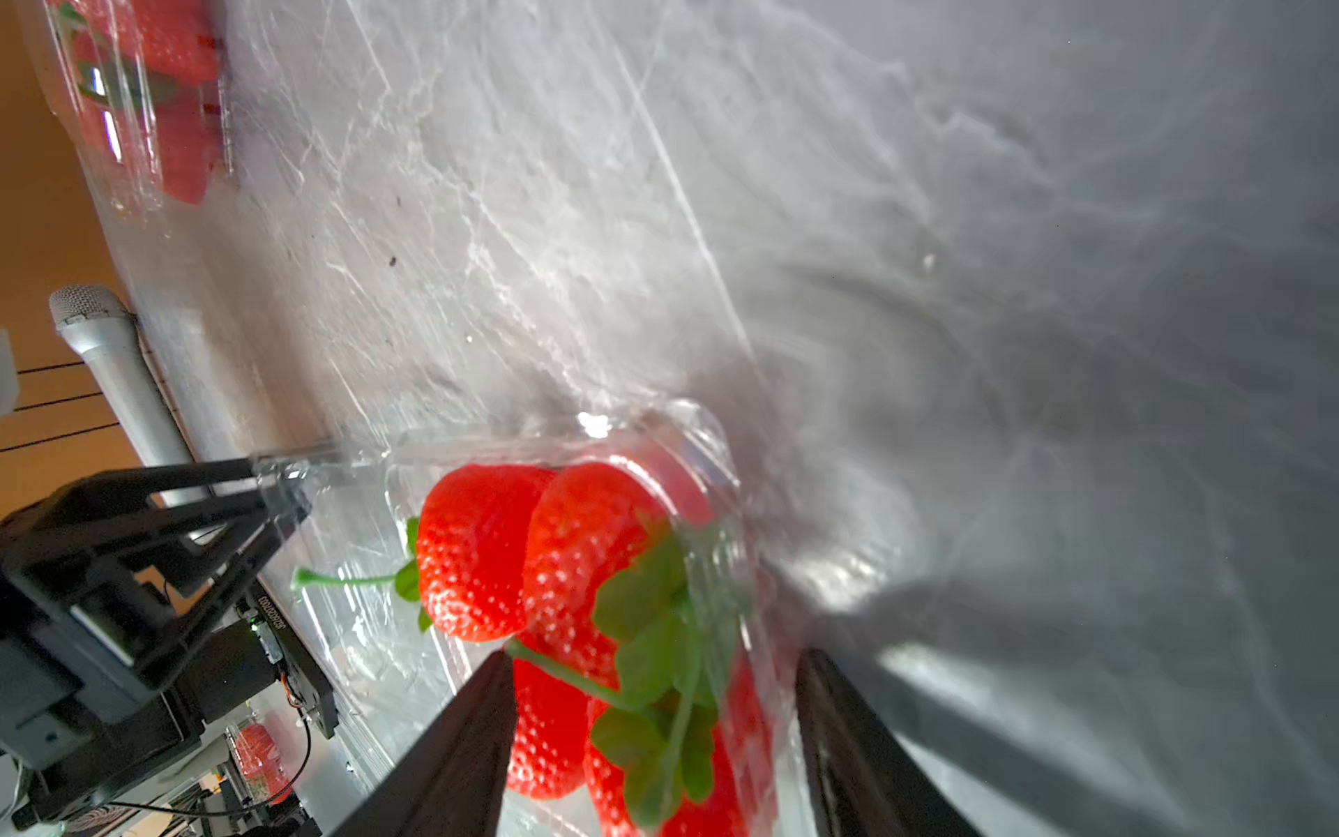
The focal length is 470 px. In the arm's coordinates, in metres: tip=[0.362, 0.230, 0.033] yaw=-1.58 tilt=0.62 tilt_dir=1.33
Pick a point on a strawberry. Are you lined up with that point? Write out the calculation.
Strawberry: at (546, 751)
Where the gripper would land if it went straight down: (709, 613)
Error right in the picture ≈ -0.018 m
Error up in the picture ≈ -0.016 m
Picture right, in the arm's axes = (cos(yaw), sin(yaw)) = (cos(-1.58), sin(-1.58)) = (-0.009, -1.000)
Picture up, in the arm's axes = (-sin(yaw), cos(yaw)) = (1.000, -0.009)
Move = error right * picture right + error up * picture up = -0.018 * (-0.009, -1.000) + (-0.016) * (1.000, -0.009) = (-0.016, 0.018) m
Target = tip + move = (0.362, 0.230) + (-0.016, 0.018) = (0.346, 0.248) m
Distance to move = sqrt((-0.016)^2 + 0.018^2) = 0.024 m
Lined up (within 0.02 m)? 0.024 >= 0.02, so no
